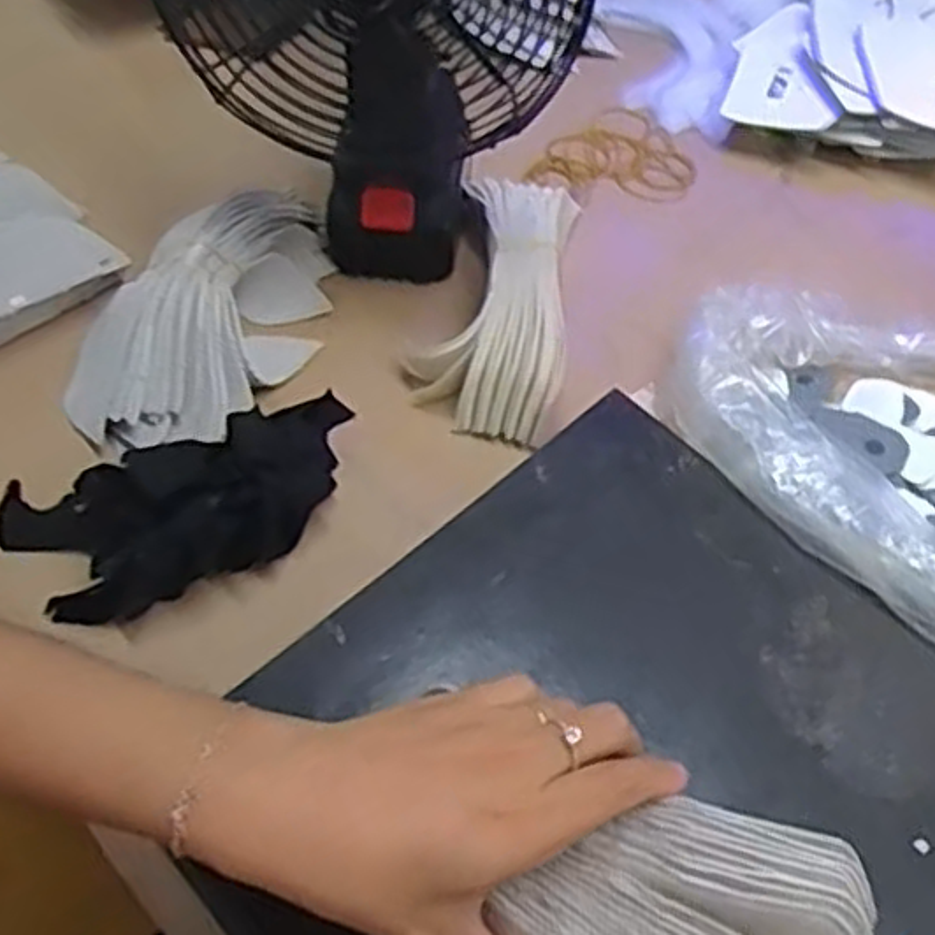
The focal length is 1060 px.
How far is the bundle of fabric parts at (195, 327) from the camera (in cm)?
59.3
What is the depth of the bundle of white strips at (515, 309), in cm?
61.7
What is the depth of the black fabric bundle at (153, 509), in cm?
51.7
